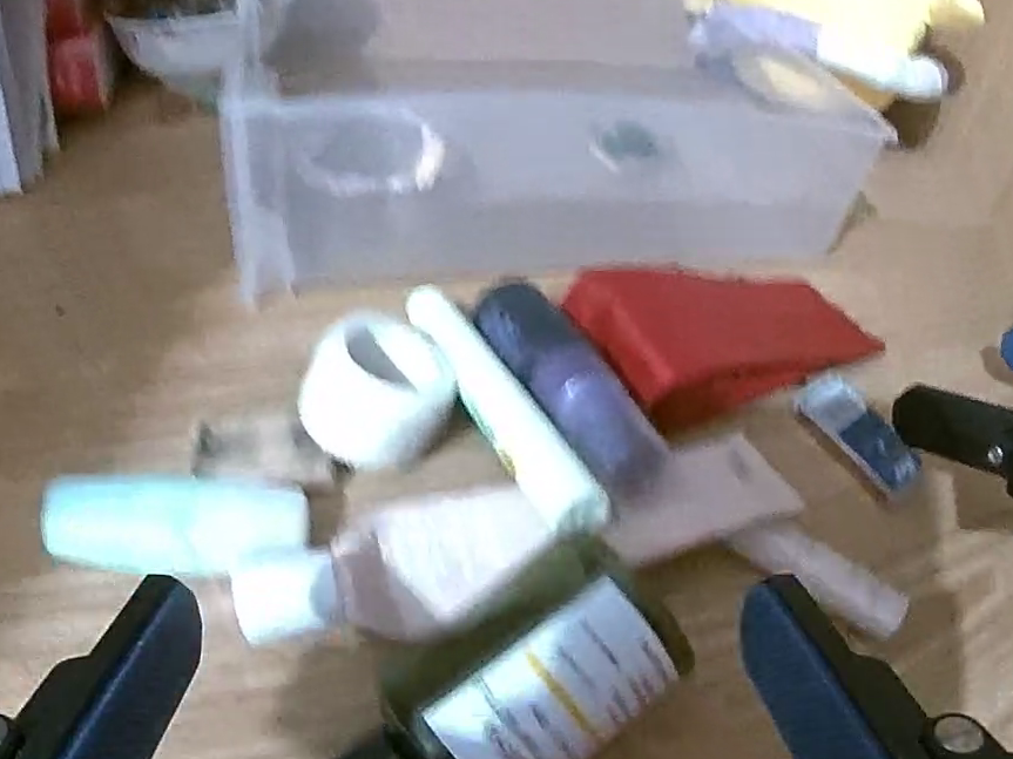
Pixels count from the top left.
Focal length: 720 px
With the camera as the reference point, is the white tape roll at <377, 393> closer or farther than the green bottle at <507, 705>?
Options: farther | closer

farther

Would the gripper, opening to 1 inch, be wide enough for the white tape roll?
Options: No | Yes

No

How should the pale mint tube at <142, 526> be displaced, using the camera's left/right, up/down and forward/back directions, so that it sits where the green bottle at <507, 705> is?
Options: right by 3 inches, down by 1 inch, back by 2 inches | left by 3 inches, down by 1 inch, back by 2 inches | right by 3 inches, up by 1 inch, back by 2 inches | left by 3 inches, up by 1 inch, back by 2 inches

right by 3 inches, down by 1 inch, back by 2 inches

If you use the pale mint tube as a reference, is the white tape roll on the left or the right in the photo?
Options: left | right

right

